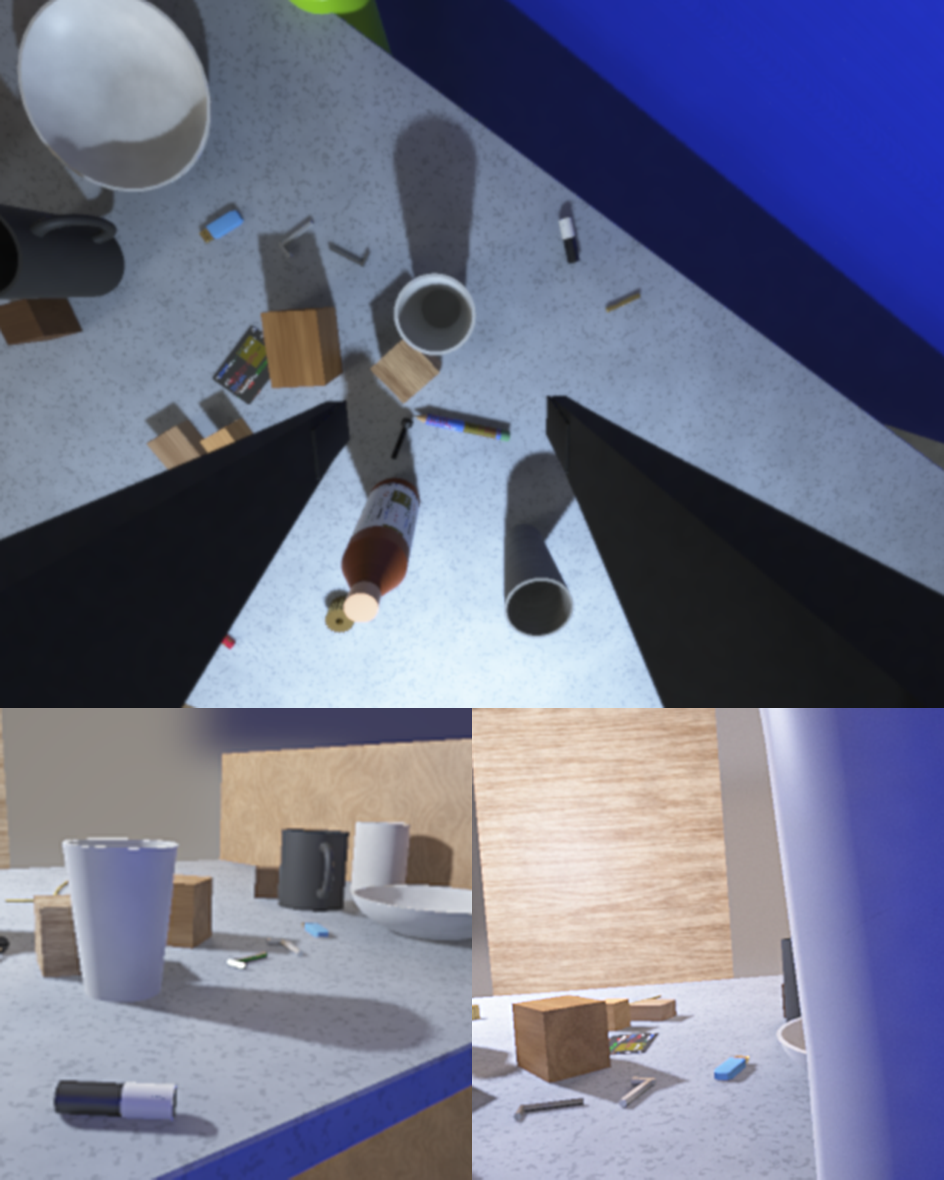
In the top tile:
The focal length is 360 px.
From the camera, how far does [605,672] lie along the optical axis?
540mm

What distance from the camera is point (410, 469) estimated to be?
0.470 metres

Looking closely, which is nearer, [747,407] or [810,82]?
[810,82]

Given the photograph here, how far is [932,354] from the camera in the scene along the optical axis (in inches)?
24.72

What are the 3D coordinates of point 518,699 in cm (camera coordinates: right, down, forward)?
(7.0, 52.4, 54.4)

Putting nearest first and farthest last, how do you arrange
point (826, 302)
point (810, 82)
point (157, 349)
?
point (810, 82)
point (157, 349)
point (826, 302)

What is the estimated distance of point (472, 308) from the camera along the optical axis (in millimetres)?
332

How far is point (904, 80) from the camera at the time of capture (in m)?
0.312

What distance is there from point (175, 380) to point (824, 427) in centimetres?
83.0

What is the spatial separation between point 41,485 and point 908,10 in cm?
99.1

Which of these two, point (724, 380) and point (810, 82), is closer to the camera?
point (810, 82)

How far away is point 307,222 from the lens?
1.334ft

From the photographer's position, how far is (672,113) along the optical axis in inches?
19.59

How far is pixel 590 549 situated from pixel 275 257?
1.810ft

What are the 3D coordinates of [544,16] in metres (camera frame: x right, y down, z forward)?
(0.097, -0.453, 0.484)

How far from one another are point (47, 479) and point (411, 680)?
557 mm

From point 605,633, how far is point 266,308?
2.124ft

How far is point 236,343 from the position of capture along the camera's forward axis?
433mm

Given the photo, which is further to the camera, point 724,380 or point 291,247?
point 724,380

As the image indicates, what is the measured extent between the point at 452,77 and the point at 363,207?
0.571 m

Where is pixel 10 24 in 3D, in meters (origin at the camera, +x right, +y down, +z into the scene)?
(-0.466, -0.333, 0.368)

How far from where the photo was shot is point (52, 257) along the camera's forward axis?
13.42 inches

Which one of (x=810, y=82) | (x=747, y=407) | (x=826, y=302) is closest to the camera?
(x=810, y=82)
